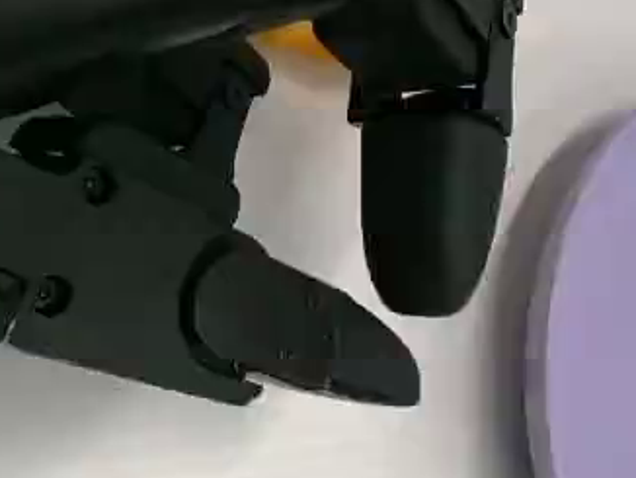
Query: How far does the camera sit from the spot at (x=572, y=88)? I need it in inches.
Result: 9.7
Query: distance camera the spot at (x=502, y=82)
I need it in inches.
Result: 5.1
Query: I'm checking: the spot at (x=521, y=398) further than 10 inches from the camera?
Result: no
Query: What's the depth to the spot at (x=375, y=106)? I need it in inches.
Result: 5.4
